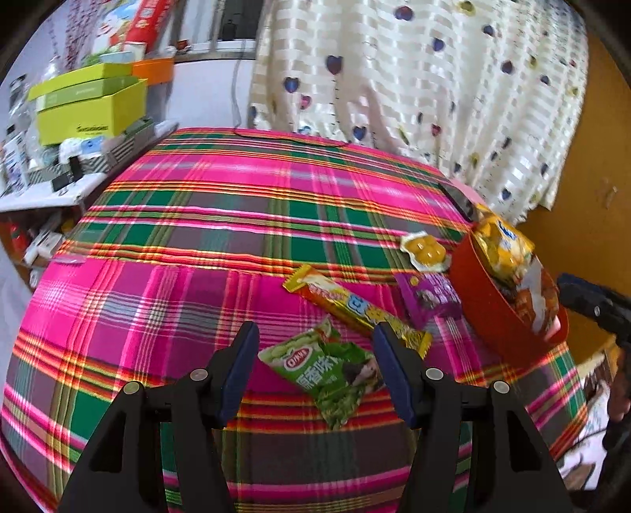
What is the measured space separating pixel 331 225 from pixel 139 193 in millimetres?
276

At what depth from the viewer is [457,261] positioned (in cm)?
25.9

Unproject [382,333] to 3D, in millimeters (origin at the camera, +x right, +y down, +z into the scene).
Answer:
(31, 31, 103)

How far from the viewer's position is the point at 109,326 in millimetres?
142

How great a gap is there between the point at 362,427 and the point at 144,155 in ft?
1.77

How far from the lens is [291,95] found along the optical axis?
50.7cm

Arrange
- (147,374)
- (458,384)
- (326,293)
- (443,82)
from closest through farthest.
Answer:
(458,384), (147,374), (326,293), (443,82)

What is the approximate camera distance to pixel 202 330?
0.17 metres

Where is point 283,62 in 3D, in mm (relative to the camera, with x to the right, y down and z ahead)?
(-74, -503, 444)

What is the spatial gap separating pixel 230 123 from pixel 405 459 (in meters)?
0.83

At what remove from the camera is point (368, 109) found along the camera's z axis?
55.8 cm

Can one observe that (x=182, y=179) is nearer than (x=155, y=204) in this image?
No

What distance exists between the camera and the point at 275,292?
0.21m

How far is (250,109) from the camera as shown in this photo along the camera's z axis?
1.875 ft

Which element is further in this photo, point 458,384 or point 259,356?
point 259,356

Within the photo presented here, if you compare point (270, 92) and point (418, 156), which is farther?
point (418, 156)

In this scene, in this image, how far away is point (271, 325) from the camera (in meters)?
0.18

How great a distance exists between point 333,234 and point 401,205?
0.17 metres

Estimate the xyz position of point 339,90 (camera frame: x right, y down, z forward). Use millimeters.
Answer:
(73, -497, 560)

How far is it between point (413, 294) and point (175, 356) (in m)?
0.20

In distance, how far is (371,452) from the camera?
0.13m

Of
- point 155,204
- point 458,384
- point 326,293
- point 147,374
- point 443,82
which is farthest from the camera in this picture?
point 443,82

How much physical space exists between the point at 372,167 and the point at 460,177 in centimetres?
51.6
